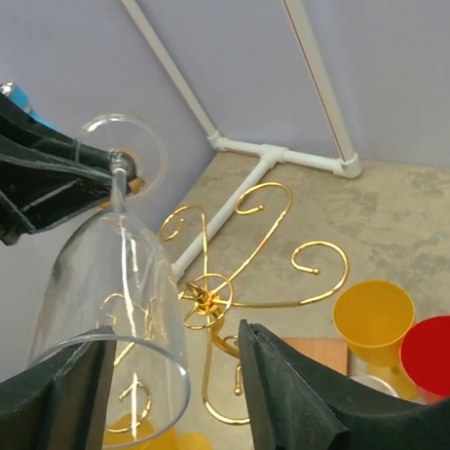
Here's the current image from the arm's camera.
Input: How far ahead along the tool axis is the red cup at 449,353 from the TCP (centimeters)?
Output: 11.7
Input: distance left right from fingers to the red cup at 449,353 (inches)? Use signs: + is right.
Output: 10.3
